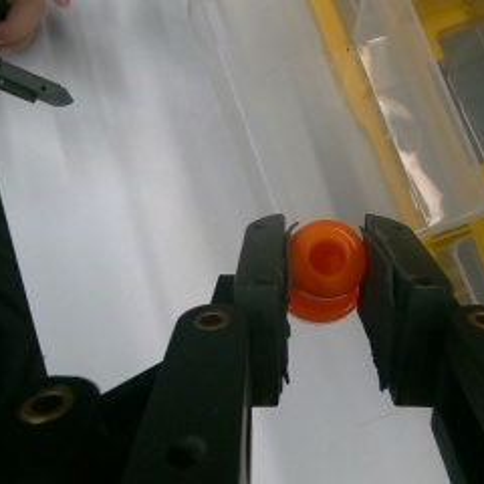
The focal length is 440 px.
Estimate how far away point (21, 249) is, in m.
0.341
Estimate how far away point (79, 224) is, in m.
0.344
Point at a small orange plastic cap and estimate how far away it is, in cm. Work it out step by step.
Position in the image: (327, 247)
Edges: (326, 322), (329, 221)
Apparent size = √((329 − 326)² + (322 − 221)²) = 101 px
Actual size ≈ 2.4 cm
Distance from the camera = focal length × actual size / apparent size = 440 × 2.4 / 101 = 10.5 cm
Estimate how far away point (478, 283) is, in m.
0.246
